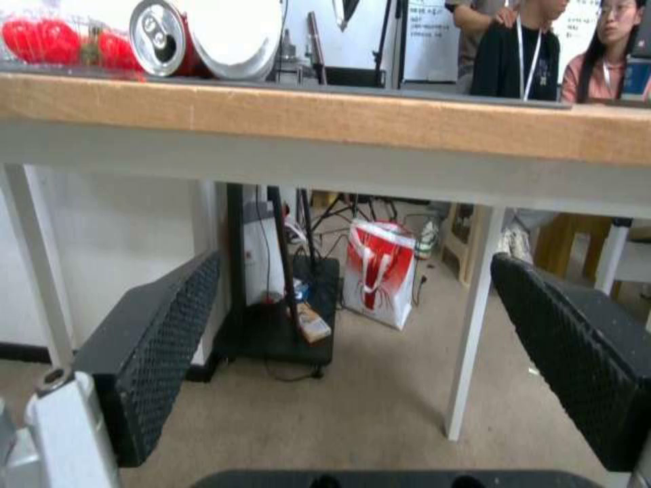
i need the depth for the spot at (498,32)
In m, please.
1.557 m
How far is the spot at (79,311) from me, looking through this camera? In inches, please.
42.1 in
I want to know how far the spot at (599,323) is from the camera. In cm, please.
7.9 cm
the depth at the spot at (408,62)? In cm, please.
239.7 cm
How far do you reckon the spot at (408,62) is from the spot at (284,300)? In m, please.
1.750 m
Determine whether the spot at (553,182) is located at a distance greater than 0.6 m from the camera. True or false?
false
